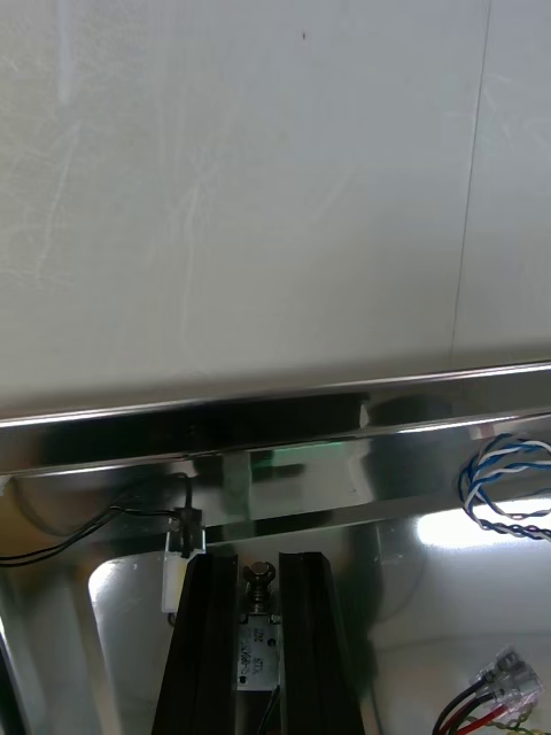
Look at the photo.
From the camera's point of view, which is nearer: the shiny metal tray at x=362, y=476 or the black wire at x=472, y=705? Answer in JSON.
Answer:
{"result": "shiny metal tray"}
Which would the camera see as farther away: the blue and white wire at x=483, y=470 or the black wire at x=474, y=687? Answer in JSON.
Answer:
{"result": "black wire"}
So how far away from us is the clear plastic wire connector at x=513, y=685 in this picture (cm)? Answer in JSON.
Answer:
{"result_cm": 17.2}
